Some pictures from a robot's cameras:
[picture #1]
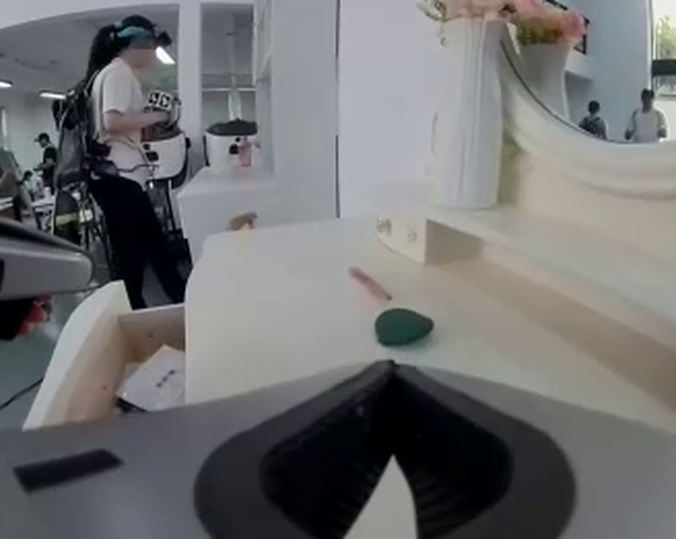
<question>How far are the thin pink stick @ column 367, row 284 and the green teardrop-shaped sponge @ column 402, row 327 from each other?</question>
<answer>Around 10.9 cm.</answer>
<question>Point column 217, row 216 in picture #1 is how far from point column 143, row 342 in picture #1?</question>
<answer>Around 73.6 cm.</answer>
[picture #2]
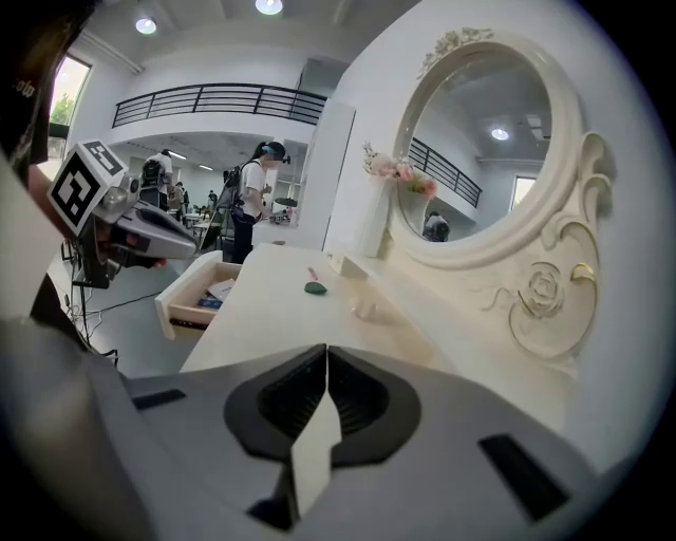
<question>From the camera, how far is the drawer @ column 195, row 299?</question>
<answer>Around 39.7 cm.</answer>
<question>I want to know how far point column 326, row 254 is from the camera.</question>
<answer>Around 76.0 cm.</answer>
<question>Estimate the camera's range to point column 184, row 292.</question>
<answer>Around 33.1 cm.</answer>
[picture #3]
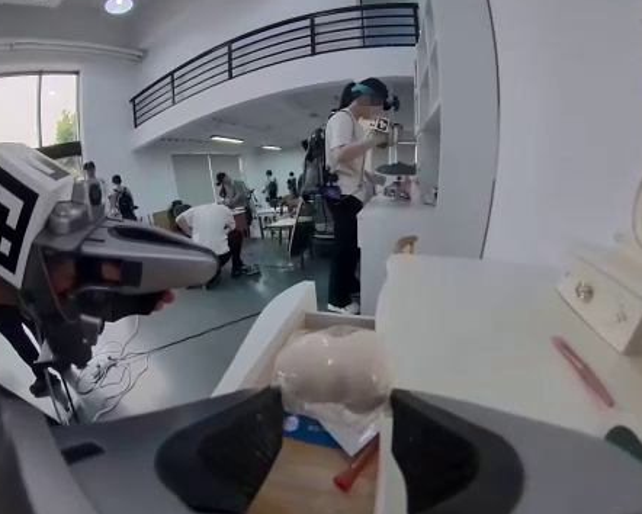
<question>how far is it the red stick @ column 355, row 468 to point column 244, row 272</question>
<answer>Around 259.6 cm.</answer>
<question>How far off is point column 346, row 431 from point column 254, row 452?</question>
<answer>Around 21.8 cm.</answer>
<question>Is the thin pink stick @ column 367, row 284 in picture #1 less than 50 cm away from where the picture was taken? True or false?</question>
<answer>True.</answer>
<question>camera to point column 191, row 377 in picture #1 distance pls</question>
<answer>Around 26.5 cm.</answer>
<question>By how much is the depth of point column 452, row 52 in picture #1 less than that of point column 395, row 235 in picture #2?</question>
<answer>12.3 cm.</answer>
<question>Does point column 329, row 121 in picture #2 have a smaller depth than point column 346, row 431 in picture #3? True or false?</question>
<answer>False.</answer>
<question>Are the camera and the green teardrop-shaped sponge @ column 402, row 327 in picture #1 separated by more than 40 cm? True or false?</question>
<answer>False.</answer>
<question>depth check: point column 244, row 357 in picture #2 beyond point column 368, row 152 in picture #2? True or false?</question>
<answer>False.</answer>
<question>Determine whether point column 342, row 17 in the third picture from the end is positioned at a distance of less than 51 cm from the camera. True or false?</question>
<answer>False.</answer>
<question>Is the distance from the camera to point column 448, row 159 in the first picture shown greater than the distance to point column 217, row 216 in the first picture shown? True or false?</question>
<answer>False.</answer>
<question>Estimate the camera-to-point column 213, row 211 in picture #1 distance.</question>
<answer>Around 112.1 cm.</answer>
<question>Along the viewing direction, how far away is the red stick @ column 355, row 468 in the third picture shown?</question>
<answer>Around 18.0 cm.</answer>
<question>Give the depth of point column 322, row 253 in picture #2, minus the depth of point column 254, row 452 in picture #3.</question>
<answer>69.5 cm.</answer>
